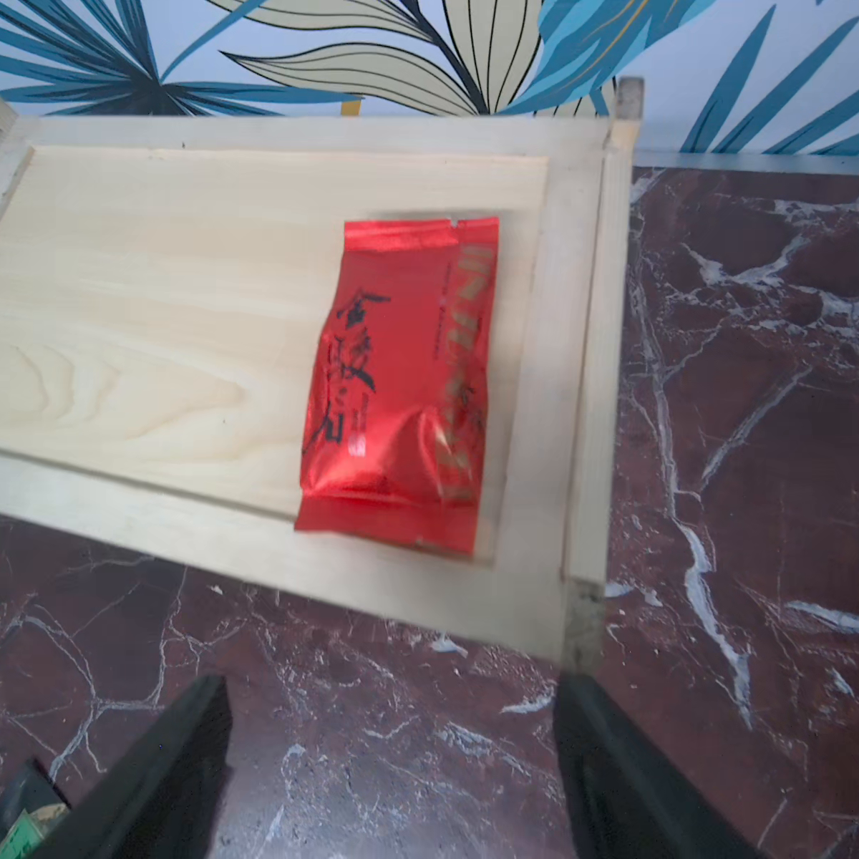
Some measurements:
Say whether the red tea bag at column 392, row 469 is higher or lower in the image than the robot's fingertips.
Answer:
higher
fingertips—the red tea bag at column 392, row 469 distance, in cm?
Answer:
5.9 centimetres
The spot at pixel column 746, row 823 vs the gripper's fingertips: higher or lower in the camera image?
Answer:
lower
